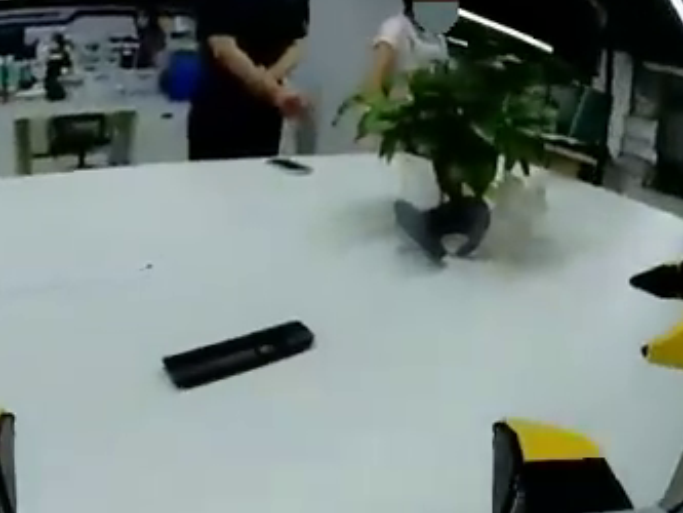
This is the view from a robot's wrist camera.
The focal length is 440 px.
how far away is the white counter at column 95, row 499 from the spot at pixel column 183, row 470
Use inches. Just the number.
2.7

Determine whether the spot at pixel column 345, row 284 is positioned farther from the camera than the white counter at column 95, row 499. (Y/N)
Y

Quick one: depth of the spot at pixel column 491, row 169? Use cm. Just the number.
67.7

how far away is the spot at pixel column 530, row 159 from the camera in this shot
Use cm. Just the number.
70.9

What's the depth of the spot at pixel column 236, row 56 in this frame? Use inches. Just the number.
49.1

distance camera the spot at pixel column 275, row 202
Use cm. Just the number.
83.9

